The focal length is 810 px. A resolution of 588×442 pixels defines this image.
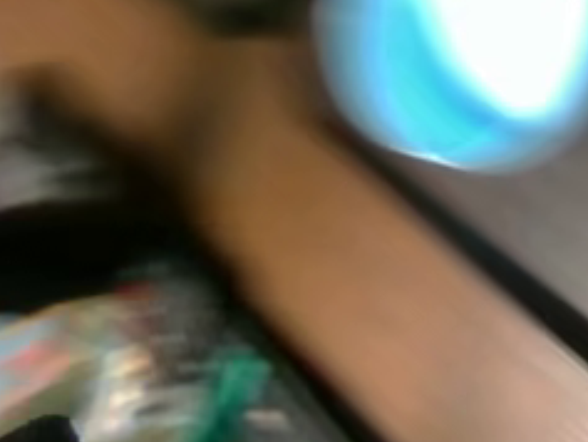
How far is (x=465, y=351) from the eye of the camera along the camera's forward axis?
0.375m

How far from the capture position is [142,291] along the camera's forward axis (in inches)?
20.70

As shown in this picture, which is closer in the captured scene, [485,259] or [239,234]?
[485,259]

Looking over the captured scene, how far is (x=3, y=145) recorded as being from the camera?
668 mm

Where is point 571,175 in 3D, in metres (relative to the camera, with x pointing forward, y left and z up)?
(0.323, -0.117, 0.019)

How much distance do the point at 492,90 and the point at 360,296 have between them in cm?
13.5

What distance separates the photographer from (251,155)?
0.485 metres

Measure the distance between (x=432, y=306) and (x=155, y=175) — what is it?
0.802ft

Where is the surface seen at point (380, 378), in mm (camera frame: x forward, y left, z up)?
(418, -46, -81)

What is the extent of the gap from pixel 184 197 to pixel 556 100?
301mm

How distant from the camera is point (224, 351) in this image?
0.484 m

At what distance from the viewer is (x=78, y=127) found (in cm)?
61.1

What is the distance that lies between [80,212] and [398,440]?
0.801 feet

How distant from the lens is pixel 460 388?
37.9cm

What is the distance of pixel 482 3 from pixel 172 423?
0.303m

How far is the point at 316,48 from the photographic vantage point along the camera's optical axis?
17.14 inches

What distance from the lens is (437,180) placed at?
0.379 m

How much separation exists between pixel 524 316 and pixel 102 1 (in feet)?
1.327

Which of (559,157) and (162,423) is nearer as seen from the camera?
(559,157)

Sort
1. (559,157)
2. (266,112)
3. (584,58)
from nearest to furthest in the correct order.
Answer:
(584,58) → (559,157) → (266,112)

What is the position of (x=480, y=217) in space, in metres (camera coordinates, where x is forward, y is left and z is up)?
(0.361, -0.086, 0.002)

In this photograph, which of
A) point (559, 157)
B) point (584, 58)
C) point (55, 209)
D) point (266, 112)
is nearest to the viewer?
point (584, 58)

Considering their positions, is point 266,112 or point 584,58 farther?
point 266,112
